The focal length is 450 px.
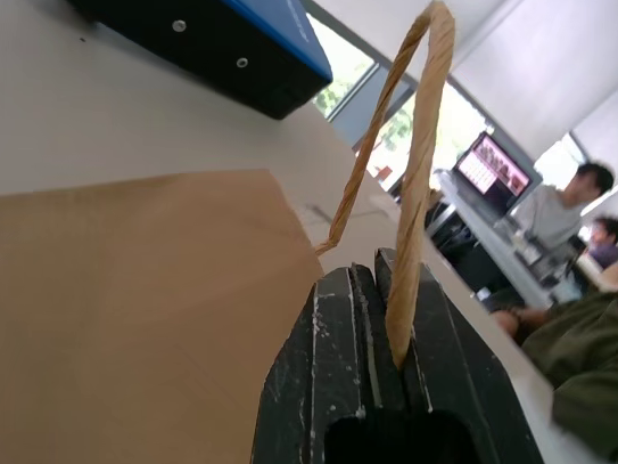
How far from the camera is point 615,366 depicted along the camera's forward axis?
95.3cm

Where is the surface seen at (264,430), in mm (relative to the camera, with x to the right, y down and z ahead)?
(-6, 26, 57)

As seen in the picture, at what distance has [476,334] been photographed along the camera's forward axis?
64 millimetres

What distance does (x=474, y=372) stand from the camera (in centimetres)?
5.9

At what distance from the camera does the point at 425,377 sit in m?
0.057

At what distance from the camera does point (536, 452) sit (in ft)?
0.177

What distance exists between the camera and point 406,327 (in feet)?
0.208

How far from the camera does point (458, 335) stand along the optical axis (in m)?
0.063

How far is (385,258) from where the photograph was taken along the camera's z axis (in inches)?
3.12

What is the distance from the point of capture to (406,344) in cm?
6.2
